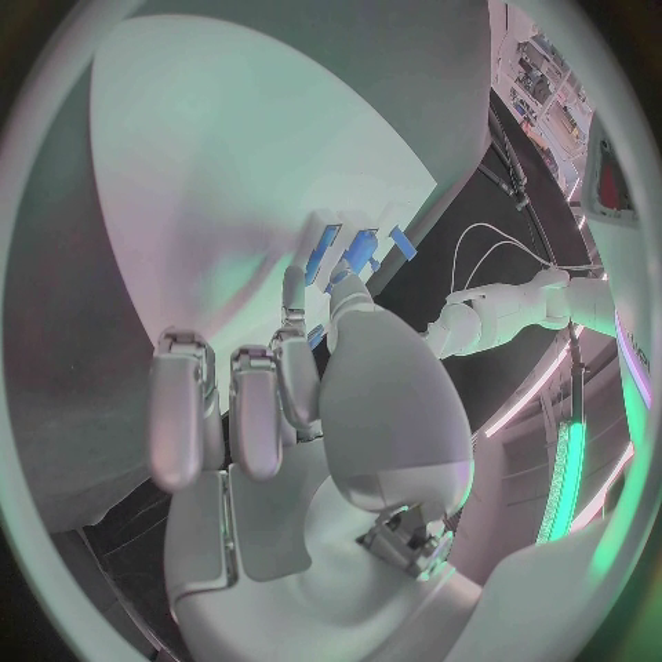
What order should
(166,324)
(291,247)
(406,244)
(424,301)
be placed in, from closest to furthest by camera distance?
(166,324), (291,247), (406,244), (424,301)

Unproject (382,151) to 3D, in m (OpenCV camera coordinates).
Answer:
(0.043, -0.104, 0.107)

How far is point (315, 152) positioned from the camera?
7.7 centimetres

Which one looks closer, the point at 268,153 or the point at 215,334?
the point at 268,153

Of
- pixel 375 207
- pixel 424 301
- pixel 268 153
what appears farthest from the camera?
pixel 424 301

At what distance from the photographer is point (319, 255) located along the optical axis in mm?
132

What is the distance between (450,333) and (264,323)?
0.334 m

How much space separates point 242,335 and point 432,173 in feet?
0.965

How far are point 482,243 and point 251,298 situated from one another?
0.768m

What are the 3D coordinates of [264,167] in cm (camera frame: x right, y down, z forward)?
(-2.6, -5.6, 6.6)

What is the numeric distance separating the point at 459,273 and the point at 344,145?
0.724 m

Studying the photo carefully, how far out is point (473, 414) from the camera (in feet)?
2.907

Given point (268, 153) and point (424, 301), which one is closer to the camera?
point (268, 153)

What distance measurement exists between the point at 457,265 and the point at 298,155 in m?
0.749

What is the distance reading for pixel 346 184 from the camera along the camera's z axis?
0.112 meters

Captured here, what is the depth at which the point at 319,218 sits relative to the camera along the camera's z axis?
0.372 ft

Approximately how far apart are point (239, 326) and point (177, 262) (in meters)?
0.086

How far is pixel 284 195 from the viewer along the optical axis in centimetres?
8.6

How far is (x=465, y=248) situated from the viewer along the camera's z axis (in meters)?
0.549

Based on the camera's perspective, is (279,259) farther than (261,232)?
Yes

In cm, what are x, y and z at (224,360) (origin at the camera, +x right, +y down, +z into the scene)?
(-10.1, 2.5, 17.1)

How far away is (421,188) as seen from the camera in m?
0.214

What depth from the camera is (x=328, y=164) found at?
8.9cm
